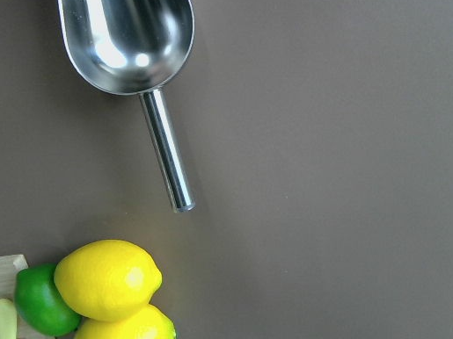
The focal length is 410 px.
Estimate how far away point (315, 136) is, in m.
0.348
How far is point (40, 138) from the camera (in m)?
0.362
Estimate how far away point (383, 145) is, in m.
0.347
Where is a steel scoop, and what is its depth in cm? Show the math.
Location: (123, 0)
Edges: (77, 69), (187, 57)
Size in pixels = √((187 − 77)² + (69 − 57)²) = 111 px
Actual size ≈ 8.2 cm
Distance from the camera = focal length × actual size / size in pixels = 410 × 8.2 / 111 = 30.3 cm
